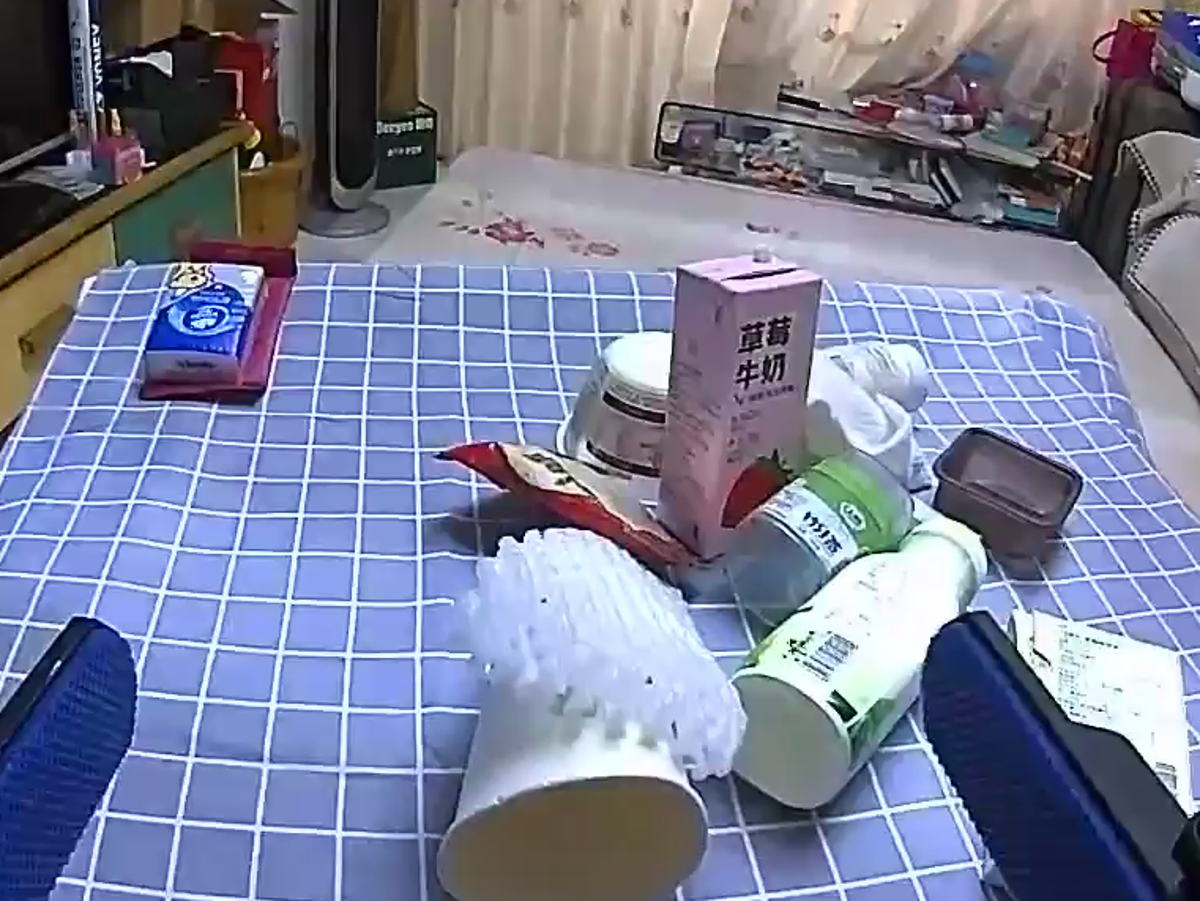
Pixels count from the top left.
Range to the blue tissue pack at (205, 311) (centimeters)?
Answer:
50.9 cm
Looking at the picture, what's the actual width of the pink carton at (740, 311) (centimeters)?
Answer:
6.0 cm
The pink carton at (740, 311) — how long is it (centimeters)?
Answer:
12.1 cm
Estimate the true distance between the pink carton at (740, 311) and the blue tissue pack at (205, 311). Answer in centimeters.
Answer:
29.2 cm
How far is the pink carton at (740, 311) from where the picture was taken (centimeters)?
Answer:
36.5 cm
